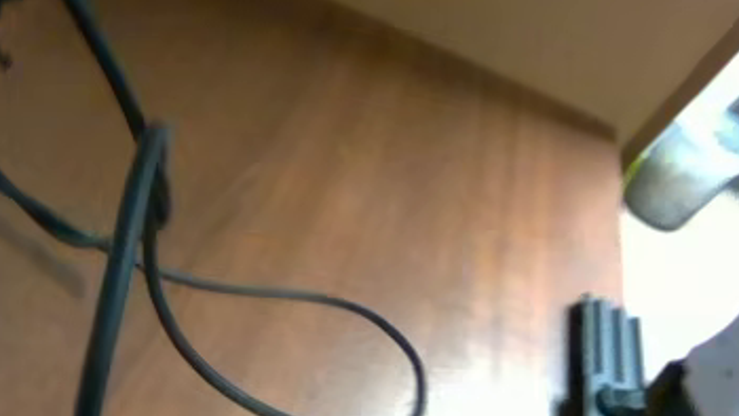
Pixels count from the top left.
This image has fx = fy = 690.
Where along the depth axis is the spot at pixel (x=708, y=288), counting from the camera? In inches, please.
85.5 in
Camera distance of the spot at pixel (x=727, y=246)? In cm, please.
237.4 cm
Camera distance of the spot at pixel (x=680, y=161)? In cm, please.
220.9 cm
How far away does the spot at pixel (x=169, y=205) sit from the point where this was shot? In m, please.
0.556 m
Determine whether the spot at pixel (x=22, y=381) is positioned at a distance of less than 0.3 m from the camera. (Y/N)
N
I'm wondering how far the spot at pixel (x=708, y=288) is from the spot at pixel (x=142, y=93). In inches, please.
79.3 in
